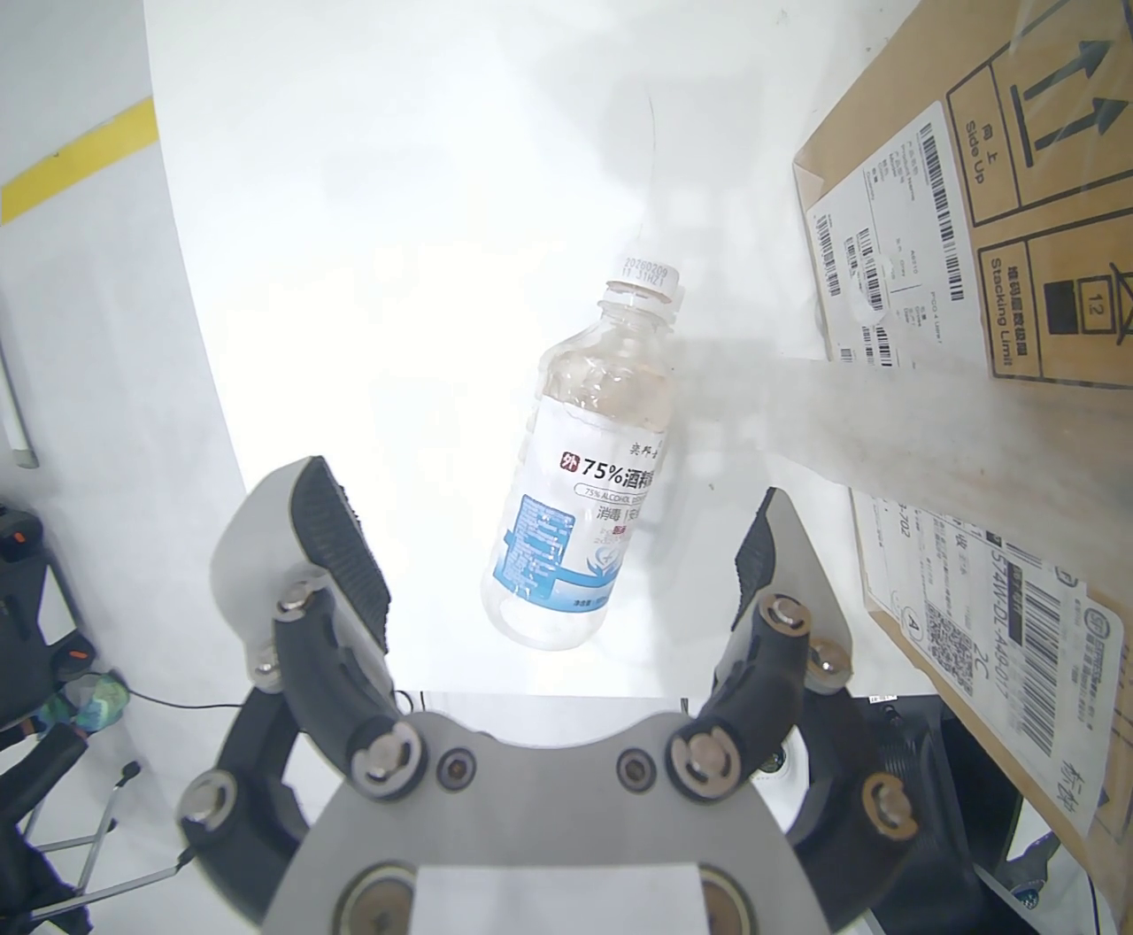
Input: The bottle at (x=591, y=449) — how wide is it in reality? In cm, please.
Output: 5.7 cm
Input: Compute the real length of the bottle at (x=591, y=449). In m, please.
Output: 0.173 m
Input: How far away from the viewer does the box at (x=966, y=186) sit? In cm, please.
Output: 9.3 cm
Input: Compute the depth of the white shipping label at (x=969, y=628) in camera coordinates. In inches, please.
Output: 5.4 in
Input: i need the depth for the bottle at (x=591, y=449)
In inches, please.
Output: 6.7 in
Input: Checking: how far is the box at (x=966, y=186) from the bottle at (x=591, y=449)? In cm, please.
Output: 12.9 cm
